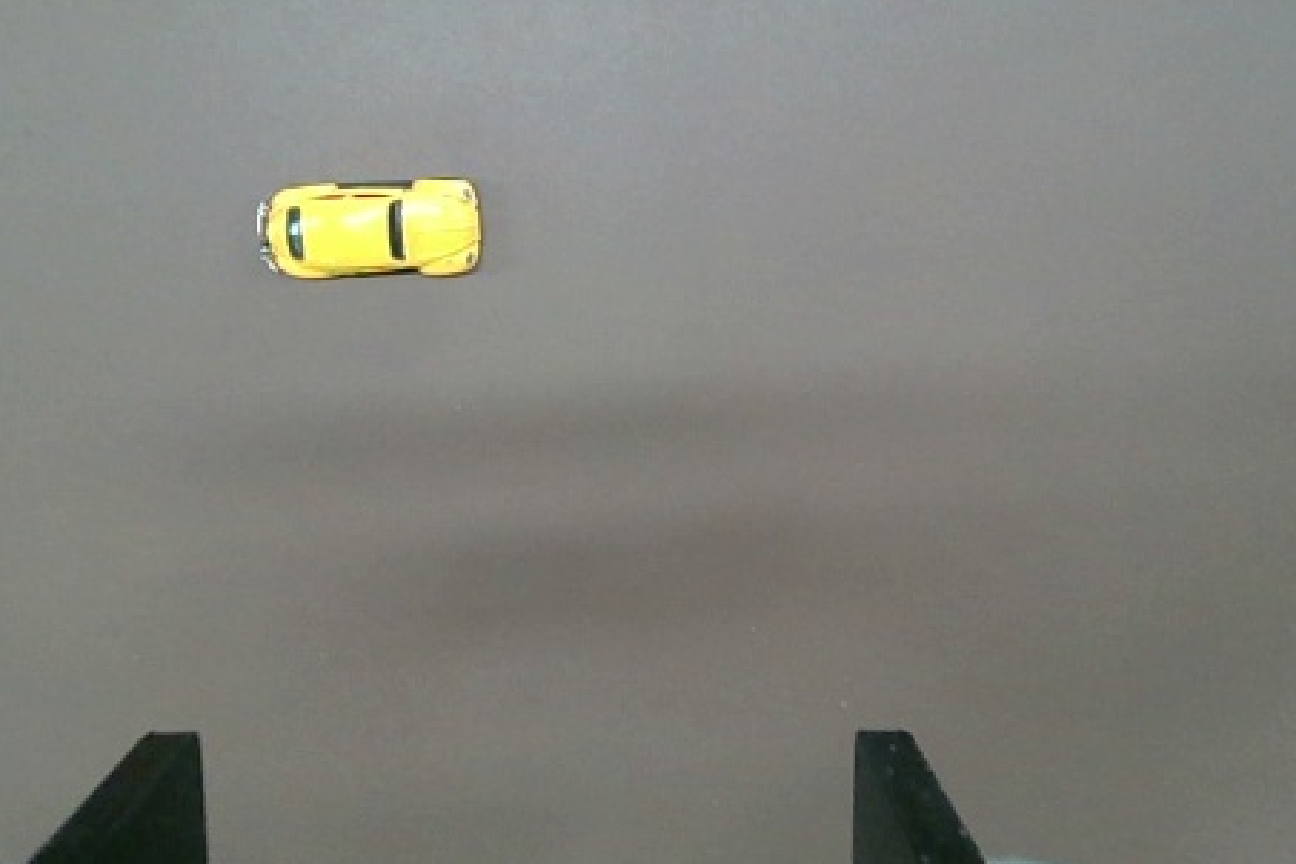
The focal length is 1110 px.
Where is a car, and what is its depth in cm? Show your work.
Pixel: (321, 227)
Edges: (258, 231), (479, 226)
Size in pixels = sqrt((479 - 258)^2 + (231 - 226)^2) = 221 px
Physical size ≈ 11.0 cm
Distance = focal length * physical size / size in pixels = 1110 * 11.0 / 221 = 55.2 cm
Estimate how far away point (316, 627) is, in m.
0.609
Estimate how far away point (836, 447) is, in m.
0.595
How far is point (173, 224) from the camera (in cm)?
56.9
